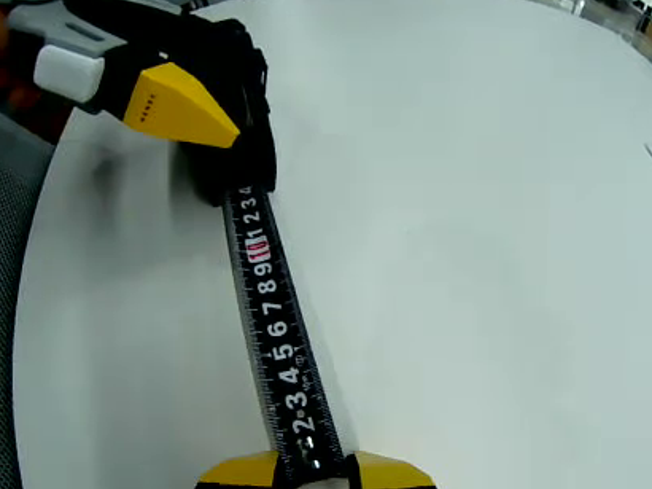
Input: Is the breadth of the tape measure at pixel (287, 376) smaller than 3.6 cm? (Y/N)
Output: Y
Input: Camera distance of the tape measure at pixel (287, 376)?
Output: 5.0 in
